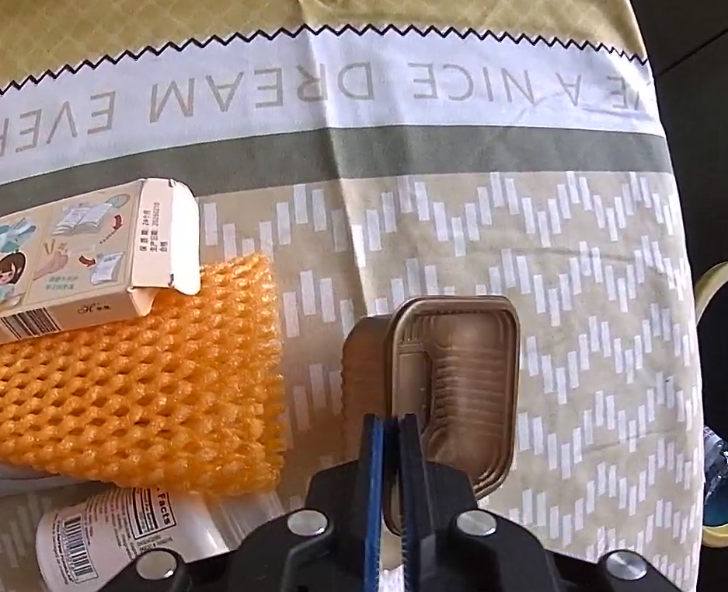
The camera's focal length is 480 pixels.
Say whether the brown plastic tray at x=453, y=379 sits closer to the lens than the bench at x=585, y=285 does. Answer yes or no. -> yes
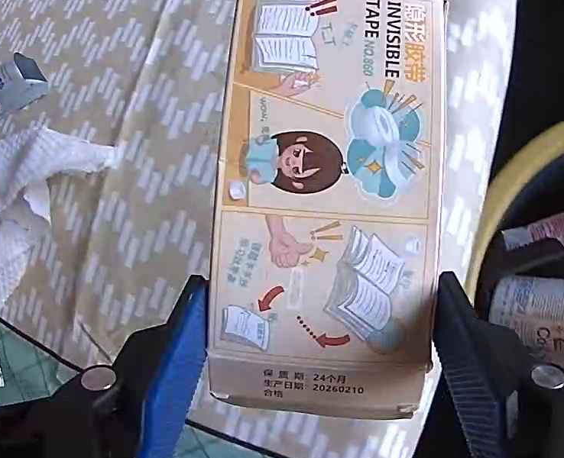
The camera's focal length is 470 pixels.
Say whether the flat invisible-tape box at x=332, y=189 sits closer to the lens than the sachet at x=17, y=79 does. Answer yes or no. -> yes
